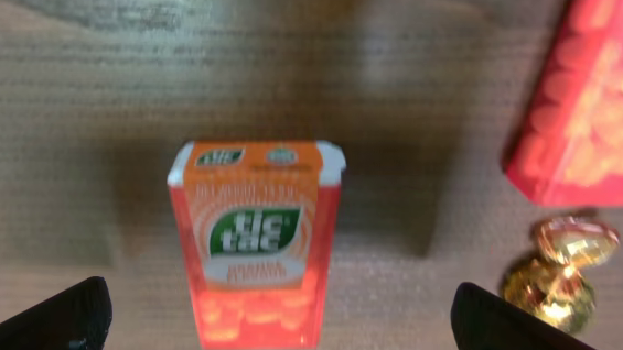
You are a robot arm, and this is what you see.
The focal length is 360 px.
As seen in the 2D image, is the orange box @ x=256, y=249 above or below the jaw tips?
above
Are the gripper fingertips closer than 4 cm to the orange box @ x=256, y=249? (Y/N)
Y
